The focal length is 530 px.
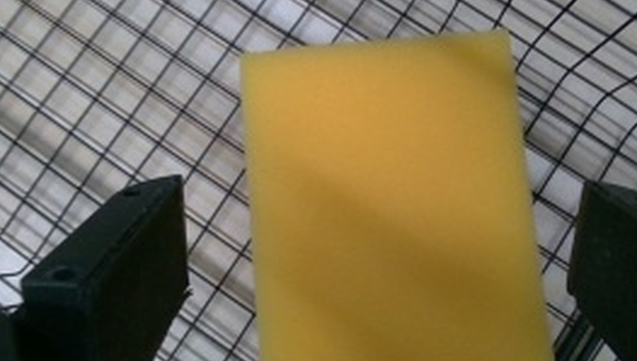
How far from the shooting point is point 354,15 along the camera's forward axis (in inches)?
6.47

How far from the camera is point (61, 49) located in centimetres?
17.1

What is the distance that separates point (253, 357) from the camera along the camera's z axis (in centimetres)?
15.9

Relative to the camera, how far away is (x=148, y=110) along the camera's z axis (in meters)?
0.17

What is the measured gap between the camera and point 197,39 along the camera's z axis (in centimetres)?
16.8

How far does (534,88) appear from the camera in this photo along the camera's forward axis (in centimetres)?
16.0

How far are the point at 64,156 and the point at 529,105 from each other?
146mm

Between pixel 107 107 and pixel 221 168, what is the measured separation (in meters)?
0.04

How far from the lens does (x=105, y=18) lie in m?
0.17

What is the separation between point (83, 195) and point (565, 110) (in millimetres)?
152

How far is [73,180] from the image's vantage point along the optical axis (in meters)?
0.17

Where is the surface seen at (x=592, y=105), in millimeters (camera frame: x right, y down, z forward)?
(85, -23, 160)

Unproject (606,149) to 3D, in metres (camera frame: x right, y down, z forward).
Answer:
(0.088, -0.010, 0.159)

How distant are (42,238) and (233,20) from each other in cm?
9.2
